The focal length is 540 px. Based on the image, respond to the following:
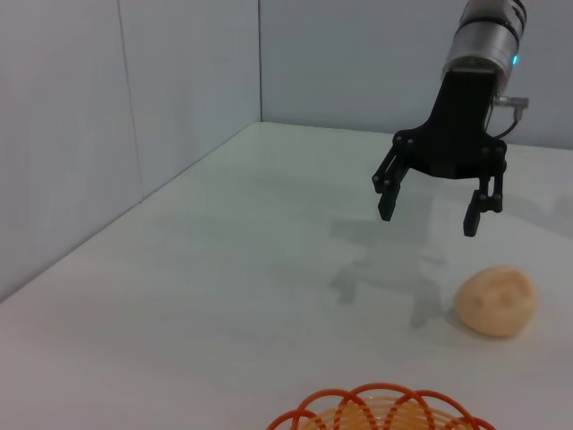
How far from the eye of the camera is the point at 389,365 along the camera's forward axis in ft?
1.37

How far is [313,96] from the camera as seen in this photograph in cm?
94.7

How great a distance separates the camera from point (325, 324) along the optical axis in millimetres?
464

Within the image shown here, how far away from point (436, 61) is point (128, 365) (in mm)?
675

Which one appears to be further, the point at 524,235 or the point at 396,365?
the point at 524,235

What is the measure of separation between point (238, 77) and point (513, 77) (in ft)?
1.40

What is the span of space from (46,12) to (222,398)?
36.6 cm

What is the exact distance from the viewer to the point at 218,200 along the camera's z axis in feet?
2.26

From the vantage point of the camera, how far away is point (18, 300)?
0.49 m

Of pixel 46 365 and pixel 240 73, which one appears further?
pixel 240 73

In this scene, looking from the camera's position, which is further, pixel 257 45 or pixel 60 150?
pixel 257 45

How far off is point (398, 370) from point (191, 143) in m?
0.47

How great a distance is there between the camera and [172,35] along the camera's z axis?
683mm

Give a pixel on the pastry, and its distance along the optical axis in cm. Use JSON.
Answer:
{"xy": [496, 302], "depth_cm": 43.9}

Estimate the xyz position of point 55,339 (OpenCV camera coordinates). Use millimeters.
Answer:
(-182, 99, 446)

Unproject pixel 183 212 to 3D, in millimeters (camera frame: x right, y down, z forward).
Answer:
(-117, -6, 657)

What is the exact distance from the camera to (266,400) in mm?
386

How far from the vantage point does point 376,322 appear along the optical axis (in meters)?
0.47
